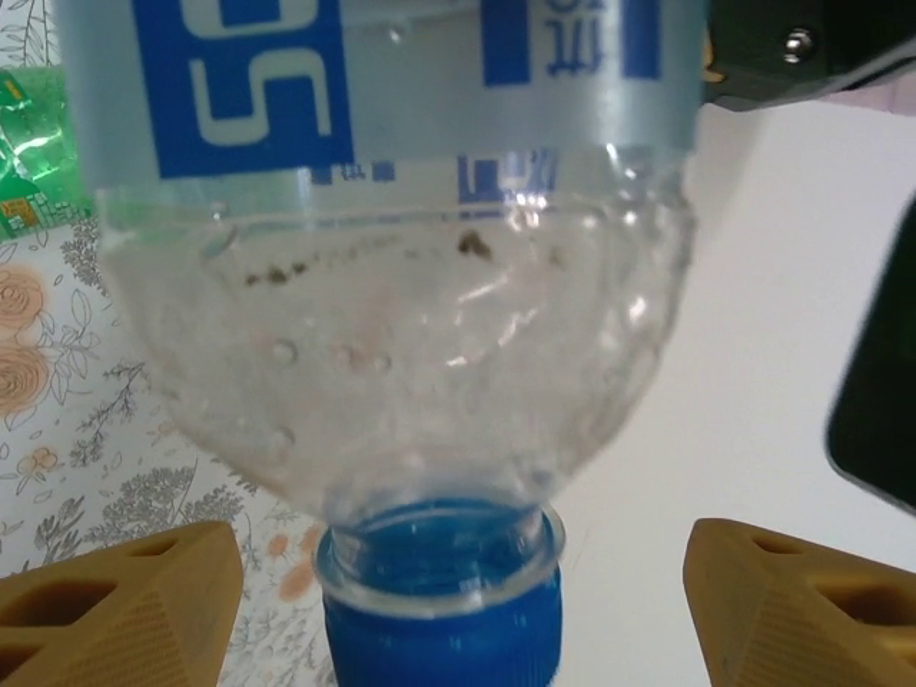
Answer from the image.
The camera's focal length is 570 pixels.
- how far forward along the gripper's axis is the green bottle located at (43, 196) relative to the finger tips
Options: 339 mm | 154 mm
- 154 mm
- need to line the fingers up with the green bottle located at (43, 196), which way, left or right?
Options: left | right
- left
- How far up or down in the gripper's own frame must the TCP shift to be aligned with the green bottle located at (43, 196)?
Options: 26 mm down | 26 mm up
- 26 mm up
